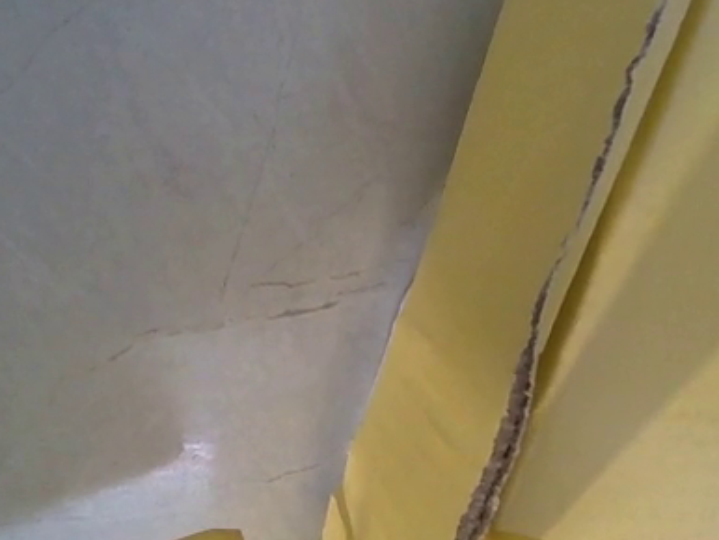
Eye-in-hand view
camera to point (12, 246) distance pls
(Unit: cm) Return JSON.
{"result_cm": 8.4}

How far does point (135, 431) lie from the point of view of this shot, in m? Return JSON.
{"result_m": 0.099}

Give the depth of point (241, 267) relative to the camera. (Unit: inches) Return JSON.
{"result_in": 3.8}

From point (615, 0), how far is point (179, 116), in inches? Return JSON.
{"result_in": 2.0}

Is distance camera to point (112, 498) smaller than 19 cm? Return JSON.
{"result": true}

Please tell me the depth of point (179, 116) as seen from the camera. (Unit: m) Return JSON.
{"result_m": 0.088}

